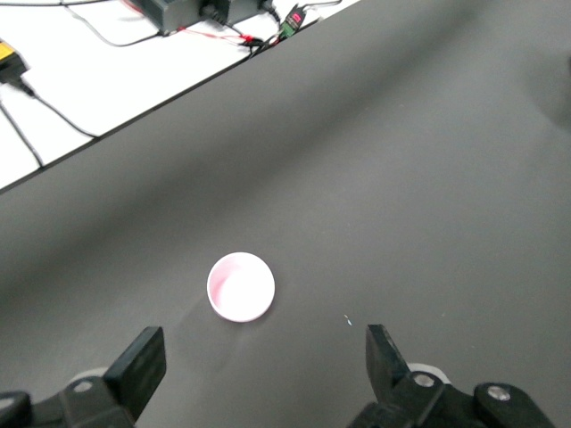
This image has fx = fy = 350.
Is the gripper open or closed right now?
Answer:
The gripper is open, with its two black fingers spread apart.
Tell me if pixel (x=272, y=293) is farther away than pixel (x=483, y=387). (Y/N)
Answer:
Y
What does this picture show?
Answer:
It shows a light-pink cup on a grey surface in front of a black robot gripper, with cables and dark boxes in the upper-left background.
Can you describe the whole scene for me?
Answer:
A small pale-pink cup stands on a plain dark grey surface, with two black gripper fingers reaching in from the bottom edge. In the upper left, beyond the edge of the grey surface, there is a bright white area with black and red cables and some dark electronic-looking boxes.
